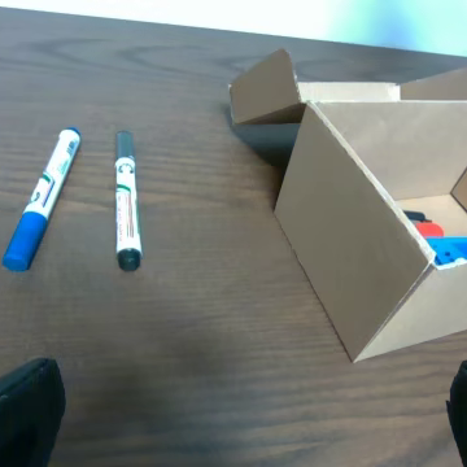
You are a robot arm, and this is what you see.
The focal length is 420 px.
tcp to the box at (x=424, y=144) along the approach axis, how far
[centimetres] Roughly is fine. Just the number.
26
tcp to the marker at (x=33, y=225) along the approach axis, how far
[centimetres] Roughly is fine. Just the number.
17
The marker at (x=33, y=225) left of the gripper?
Yes.
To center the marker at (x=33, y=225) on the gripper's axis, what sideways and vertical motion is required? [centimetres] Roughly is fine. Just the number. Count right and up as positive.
(-14, -4)
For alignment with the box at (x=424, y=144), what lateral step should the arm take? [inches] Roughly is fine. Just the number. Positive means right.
5
